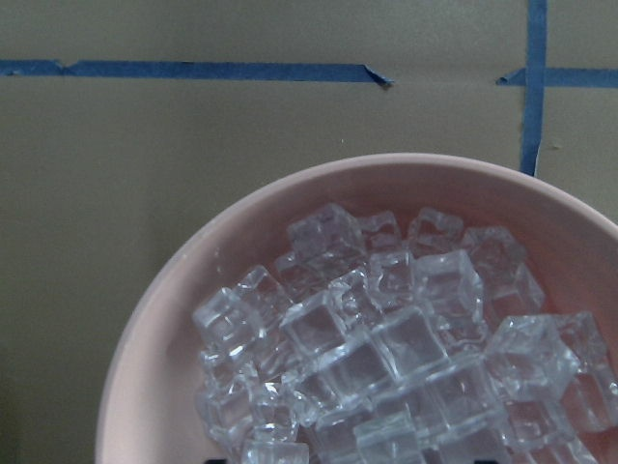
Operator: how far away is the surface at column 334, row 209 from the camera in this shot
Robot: Around 18.3cm
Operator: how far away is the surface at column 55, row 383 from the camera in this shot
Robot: Around 25.9cm
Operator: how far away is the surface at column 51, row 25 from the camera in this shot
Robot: Around 26.7cm
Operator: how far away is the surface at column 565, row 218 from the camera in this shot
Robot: Around 15.6cm
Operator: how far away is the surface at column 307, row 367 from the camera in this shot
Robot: Around 18.5cm
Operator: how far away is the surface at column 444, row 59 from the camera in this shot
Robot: Around 24.3cm
